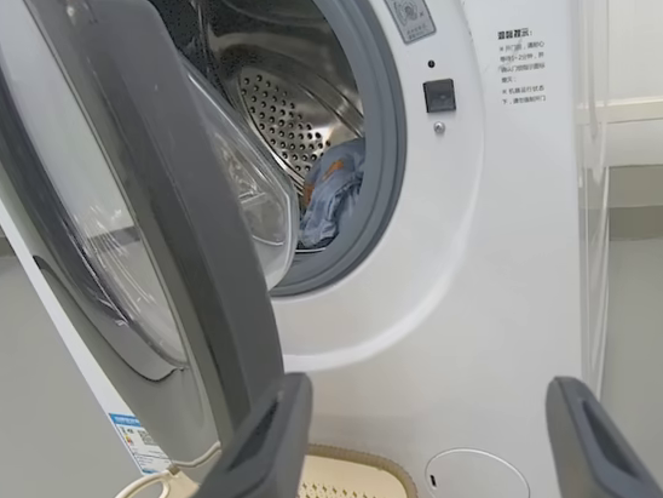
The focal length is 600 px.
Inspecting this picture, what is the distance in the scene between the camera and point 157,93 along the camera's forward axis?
23.1cm

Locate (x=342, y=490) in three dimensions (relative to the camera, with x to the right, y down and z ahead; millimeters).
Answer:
(12, 242, 579)

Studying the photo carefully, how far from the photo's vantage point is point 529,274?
433mm

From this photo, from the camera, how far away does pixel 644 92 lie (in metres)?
1.10

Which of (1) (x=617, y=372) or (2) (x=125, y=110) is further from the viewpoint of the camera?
(1) (x=617, y=372)

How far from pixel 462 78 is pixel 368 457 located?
13.95 inches

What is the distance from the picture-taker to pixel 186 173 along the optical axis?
23.4cm

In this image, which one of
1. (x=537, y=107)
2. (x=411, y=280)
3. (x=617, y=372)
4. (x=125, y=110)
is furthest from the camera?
(x=617, y=372)

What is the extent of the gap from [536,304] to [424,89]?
0.18 metres

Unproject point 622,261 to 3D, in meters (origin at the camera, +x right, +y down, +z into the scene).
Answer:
(0.554, 0.022, 1.064)

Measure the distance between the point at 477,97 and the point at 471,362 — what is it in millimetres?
220

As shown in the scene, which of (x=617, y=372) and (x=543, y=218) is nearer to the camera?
(x=543, y=218)

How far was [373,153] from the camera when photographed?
0.46m

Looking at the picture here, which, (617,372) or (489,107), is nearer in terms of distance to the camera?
(489,107)

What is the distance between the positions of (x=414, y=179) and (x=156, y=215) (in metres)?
0.27

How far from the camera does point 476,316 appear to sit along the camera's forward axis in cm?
46.9

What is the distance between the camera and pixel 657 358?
777 millimetres

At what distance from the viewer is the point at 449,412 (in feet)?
1.72

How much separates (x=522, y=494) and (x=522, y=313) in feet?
0.67

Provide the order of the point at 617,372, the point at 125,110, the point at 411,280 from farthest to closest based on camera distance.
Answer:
the point at 617,372 > the point at 411,280 > the point at 125,110

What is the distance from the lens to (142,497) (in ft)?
2.52

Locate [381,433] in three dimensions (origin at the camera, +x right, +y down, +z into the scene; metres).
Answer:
(0.051, 0.183, 0.572)

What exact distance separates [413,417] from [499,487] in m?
0.11
